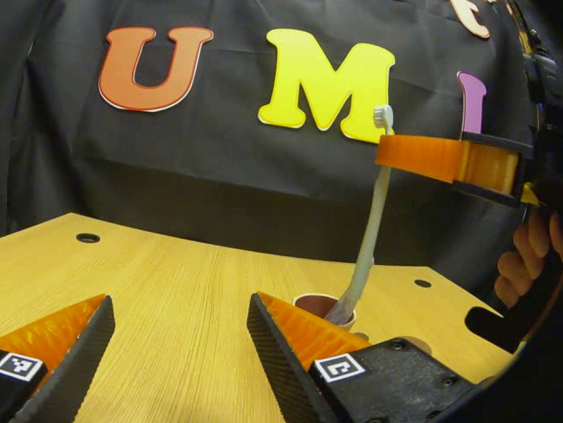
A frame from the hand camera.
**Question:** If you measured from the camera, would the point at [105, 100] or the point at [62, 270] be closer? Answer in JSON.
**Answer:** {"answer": "point at [62, 270]"}

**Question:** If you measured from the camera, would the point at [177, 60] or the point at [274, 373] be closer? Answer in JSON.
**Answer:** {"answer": "point at [274, 373]"}

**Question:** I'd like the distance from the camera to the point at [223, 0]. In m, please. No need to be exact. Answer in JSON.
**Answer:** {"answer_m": 0.54}

